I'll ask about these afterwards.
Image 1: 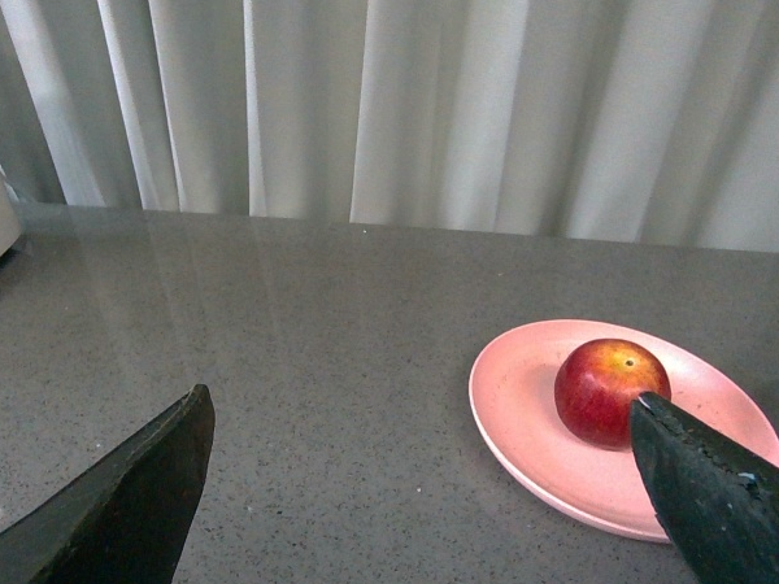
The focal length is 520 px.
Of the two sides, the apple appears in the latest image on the right.
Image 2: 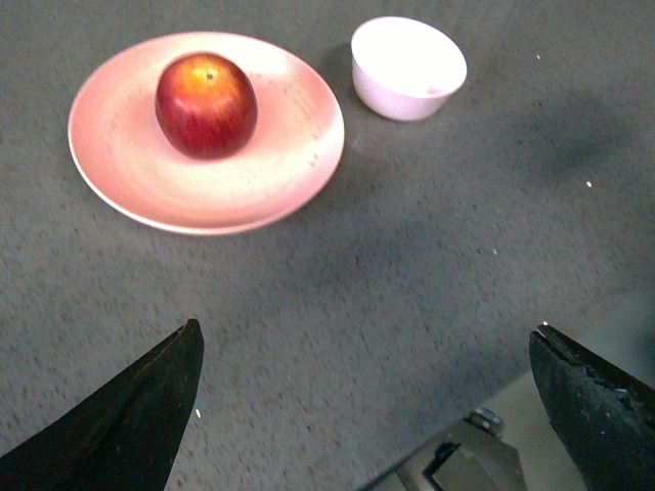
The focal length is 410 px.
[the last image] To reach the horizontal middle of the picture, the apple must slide right.
